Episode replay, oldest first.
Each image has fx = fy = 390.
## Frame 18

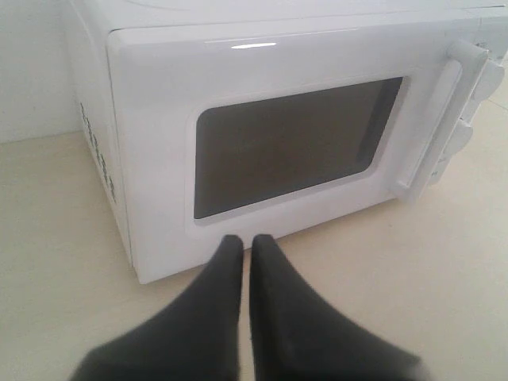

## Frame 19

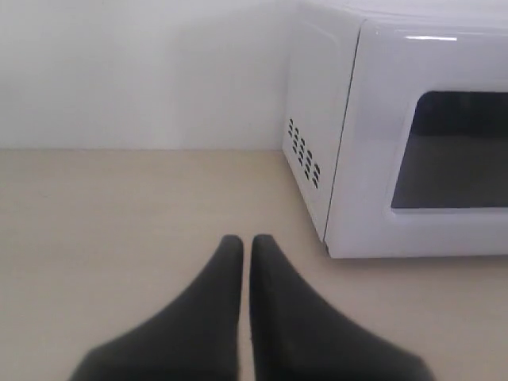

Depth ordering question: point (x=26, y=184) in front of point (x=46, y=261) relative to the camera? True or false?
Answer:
False.
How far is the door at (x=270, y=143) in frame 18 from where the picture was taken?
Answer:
About 14.2 in.
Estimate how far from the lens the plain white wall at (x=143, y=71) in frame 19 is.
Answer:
24.3 in or so.
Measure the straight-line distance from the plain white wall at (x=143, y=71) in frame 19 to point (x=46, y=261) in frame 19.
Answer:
My estimate is 12.6 in.
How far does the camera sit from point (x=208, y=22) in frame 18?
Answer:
Depth: 11.5 in.
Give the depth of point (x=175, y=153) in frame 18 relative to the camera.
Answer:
That's 12.2 in.
